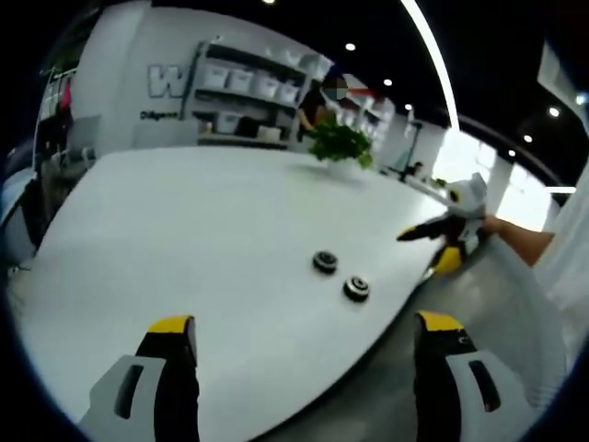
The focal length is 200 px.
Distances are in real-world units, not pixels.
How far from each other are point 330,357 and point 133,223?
0.400 m

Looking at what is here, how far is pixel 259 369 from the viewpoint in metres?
0.153

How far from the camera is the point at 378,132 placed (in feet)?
12.894

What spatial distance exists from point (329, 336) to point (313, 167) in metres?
0.989

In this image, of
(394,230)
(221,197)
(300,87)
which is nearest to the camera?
(221,197)

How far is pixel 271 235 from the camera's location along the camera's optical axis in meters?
0.372

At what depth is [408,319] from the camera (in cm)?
26.2

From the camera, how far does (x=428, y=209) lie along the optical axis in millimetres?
1054

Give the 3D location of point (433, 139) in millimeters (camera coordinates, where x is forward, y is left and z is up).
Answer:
(3862, -3465, 2247)

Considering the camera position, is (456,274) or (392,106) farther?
(392,106)

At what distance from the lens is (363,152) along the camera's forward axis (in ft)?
2.835

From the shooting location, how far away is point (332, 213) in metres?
0.549

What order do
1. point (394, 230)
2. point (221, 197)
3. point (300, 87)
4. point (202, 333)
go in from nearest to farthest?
point (202, 333) → point (221, 197) → point (394, 230) → point (300, 87)

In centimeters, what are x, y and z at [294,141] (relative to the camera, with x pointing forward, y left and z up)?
(239.1, 9.0, 110.4)

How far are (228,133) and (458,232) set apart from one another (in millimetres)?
2484

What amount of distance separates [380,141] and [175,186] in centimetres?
475.6

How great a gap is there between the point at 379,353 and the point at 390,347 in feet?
0.069

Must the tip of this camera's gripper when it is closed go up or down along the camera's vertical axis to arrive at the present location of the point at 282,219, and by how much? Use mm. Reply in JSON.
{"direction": "up", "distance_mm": 72}

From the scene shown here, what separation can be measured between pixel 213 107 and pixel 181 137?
152.1 cm

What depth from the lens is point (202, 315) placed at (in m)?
0.188

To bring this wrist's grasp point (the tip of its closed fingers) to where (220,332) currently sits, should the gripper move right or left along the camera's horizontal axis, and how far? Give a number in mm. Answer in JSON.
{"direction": "left", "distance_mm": 92}

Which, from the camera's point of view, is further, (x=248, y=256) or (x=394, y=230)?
(x=394, y=230)

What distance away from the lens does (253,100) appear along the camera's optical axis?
225.1 cm

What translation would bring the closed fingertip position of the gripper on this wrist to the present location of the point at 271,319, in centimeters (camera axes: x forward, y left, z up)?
(9.9, 3.8, -5.4)

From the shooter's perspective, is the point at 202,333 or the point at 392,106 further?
the point at 392,106

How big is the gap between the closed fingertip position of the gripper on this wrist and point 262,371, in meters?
0.103

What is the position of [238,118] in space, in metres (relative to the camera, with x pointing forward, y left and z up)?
(2.091, 0.776, 1.342)
